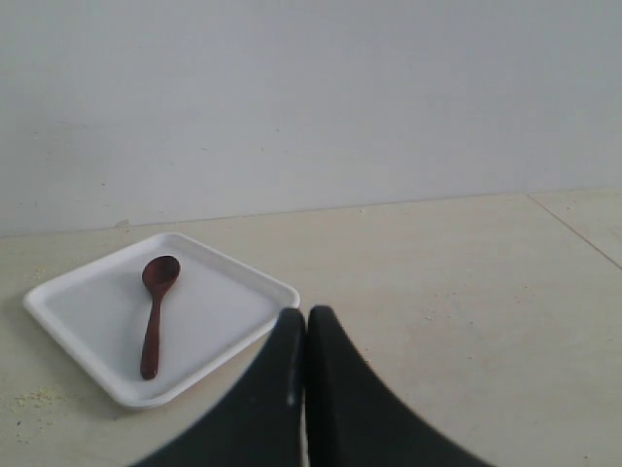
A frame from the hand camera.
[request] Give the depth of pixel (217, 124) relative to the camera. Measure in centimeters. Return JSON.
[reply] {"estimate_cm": 63}
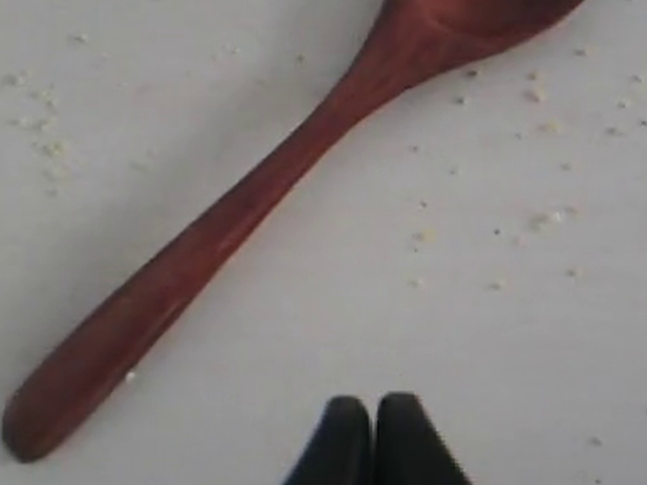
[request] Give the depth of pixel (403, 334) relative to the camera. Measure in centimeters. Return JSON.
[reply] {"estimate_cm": 18}
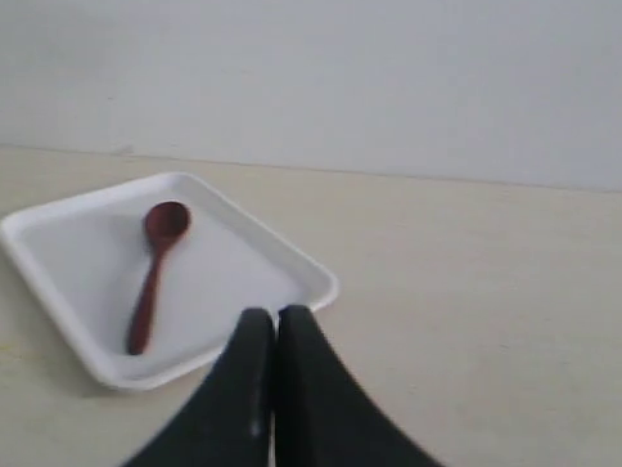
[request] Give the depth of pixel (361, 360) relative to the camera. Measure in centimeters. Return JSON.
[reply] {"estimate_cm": 44}
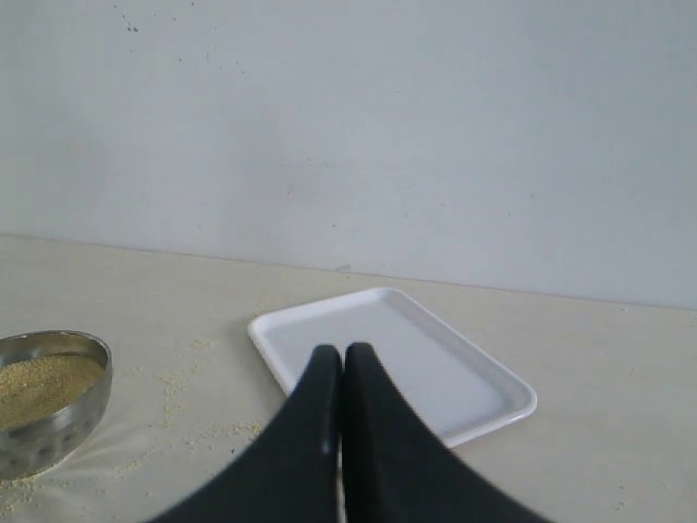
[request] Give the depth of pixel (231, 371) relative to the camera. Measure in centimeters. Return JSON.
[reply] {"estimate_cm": 52}
